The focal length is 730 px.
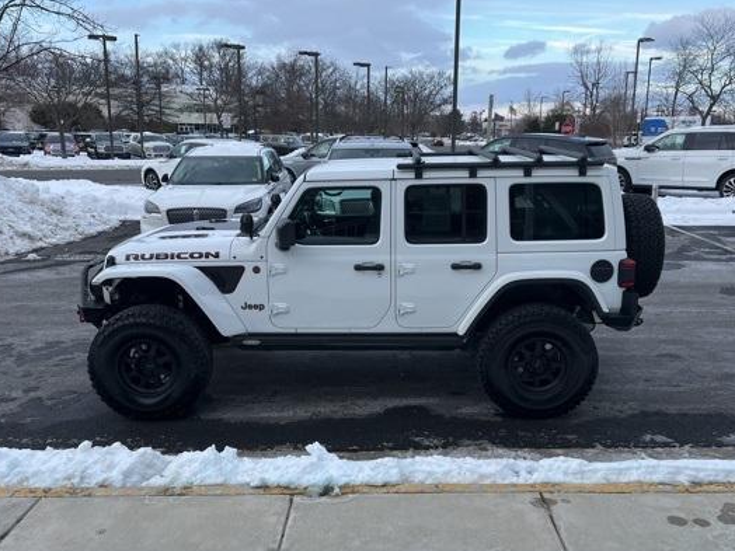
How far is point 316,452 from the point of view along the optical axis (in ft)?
14.3

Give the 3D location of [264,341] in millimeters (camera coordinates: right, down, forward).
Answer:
(-724, 464, 5123)

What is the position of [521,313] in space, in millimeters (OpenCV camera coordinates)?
(1038, 256, 4878)

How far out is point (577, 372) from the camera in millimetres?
4852

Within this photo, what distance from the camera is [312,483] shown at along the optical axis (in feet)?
13.0

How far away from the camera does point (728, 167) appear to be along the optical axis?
1800 centimetres

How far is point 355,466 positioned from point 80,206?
13.8 meters

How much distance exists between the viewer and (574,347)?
4823mm

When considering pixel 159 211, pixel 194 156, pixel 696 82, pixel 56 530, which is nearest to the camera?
pixel 56 530

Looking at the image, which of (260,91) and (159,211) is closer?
(159,211)

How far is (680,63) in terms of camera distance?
42436 mm

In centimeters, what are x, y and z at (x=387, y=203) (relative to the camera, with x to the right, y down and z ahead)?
(14, -49, 496)

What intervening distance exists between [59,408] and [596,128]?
45930mm

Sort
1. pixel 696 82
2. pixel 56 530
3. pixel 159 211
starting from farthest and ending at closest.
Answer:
1. pixel 696 82
2. pixel 159 211
3. pixel 56 530

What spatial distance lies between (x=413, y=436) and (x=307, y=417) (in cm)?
82

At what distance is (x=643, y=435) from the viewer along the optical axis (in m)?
4.81

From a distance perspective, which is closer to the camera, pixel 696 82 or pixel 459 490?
pixel 459 490

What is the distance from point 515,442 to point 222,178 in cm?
865

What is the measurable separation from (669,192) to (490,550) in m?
17.9

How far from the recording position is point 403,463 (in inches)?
163

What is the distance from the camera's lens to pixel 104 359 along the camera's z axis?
4971 millimetres

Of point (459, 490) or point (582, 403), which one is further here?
point (582, 403)

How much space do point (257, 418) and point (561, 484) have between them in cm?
223
